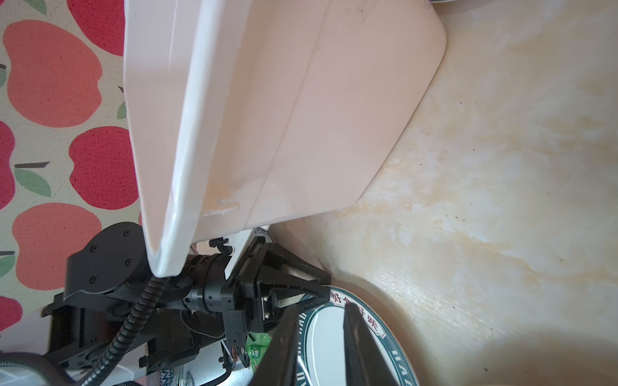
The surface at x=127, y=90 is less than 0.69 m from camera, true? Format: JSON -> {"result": true}
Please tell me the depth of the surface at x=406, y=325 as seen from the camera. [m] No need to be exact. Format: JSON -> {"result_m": 0.21}
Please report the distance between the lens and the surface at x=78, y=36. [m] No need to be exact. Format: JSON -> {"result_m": 0.50}
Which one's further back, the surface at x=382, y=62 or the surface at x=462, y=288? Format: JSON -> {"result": "surface at x=462, y=288"}
